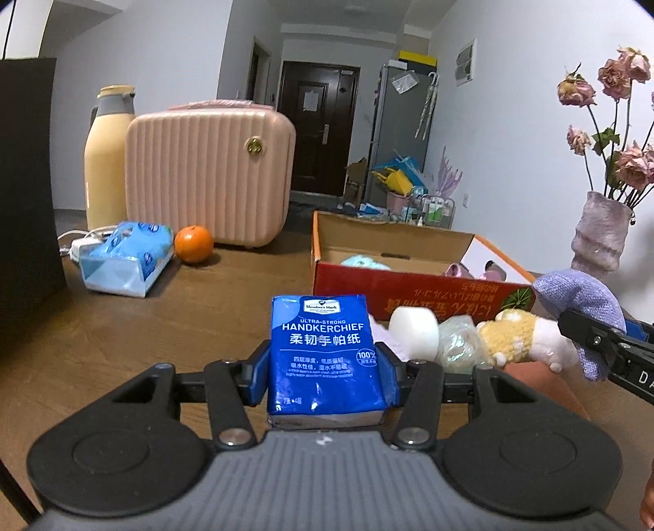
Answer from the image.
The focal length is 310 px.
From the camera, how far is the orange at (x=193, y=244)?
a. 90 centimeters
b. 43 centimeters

b.

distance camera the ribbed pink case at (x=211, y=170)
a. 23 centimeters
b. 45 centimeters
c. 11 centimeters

b.

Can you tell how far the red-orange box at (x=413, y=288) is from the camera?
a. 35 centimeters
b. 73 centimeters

a.

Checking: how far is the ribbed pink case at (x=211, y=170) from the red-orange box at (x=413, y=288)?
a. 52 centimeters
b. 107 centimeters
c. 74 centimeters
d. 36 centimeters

d.

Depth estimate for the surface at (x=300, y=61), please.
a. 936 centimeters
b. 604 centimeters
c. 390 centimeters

c.

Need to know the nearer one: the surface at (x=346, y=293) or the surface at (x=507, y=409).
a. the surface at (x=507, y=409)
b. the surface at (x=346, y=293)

a.

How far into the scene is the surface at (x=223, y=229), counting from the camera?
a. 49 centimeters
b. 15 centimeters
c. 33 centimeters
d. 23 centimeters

a.

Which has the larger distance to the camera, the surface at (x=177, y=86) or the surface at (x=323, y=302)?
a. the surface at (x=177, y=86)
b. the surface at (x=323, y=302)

a.

